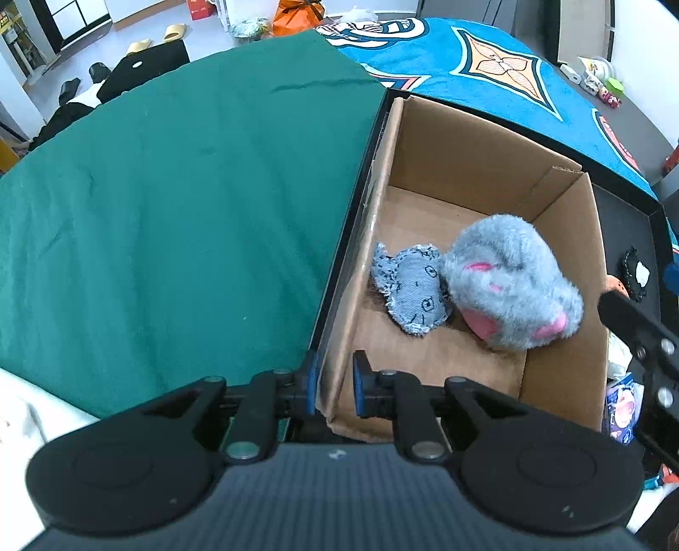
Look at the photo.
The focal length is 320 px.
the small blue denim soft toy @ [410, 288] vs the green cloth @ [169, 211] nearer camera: The small blue denim soft toy.
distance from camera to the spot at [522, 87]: 32.9 cm.
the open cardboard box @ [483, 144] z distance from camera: 17.7 cm.
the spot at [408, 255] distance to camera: 20.5 cm.
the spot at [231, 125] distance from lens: 29.0 cm.
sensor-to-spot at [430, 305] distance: 19.2 cm.
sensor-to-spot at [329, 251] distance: 23.9 cm.
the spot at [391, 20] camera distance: 37.9 cm.
